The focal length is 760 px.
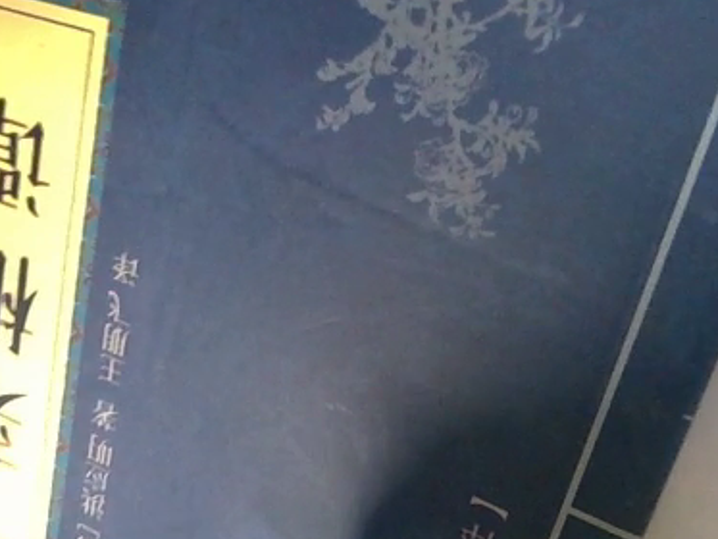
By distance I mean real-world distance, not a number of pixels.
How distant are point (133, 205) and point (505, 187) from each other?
5.5cm

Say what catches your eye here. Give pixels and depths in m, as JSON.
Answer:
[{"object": "cover", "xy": [387, 322], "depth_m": 0.096}, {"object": "gold title label", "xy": [4, 264], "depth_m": 0.123}]

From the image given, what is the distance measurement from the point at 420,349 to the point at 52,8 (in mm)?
71

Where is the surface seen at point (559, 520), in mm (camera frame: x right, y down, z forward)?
(25, 31, 90)

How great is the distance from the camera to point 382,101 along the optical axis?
0.305 ft

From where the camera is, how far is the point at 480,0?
8.6 centimetres

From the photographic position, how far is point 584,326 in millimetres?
84

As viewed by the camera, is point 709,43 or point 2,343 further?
point 2,343

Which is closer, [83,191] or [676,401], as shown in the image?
[676,401]

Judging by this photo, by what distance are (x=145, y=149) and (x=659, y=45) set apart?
0.07 m

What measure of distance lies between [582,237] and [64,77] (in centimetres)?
7.7

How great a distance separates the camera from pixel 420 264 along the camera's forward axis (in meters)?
0.09

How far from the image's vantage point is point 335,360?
10.0cm

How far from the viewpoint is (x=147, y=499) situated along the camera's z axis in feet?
0.39

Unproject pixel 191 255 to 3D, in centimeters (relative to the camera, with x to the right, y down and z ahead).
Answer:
(-2.4, -0.2, 10.8)

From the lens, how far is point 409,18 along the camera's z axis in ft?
0.30

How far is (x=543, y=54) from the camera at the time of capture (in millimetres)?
84
